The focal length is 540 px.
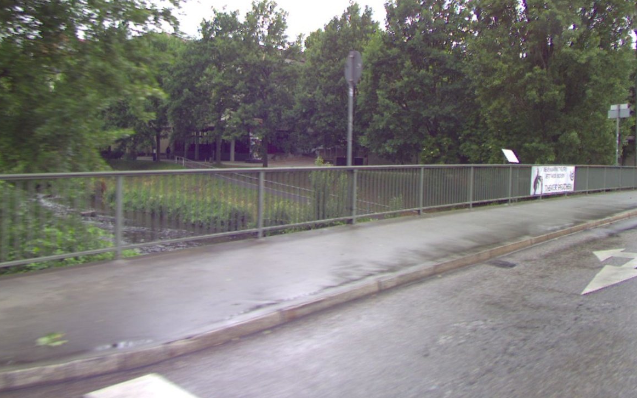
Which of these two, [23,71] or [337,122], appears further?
[337,122]

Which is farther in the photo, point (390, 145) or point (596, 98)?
point (390, 145)

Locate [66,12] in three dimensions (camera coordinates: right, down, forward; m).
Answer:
(-3.76, -2.67, 7.55)

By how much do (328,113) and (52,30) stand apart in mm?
31484

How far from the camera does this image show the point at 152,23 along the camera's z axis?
8.98 m

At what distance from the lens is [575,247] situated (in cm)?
928

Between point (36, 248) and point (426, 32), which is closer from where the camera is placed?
point (36, 248)

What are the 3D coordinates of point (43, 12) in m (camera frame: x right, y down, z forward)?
(-3.96, -2.56, 7.21)

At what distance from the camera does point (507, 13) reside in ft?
98.5

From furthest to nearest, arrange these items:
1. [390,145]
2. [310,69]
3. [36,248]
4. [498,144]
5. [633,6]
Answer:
1. [310,69]
2. [390,145]
3. [498,144]
4. [633,6]
5. [36,248]

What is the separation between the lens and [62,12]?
7.25 m

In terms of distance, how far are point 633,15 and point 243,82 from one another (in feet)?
87.9

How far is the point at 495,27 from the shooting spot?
30230mm

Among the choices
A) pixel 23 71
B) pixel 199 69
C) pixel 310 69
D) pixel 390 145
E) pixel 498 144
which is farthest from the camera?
pixel 199 69

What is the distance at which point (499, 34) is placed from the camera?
29.9 metres

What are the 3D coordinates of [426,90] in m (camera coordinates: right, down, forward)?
(6.50, -6.43, 33.96)

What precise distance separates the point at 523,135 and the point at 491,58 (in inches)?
187

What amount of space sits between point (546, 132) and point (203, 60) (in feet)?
99.3

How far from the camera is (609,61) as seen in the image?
31.4 meters

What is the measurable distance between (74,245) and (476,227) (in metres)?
10.5

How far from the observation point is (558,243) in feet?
31.5

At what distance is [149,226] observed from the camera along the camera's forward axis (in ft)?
21.2

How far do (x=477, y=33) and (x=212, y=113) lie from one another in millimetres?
23477
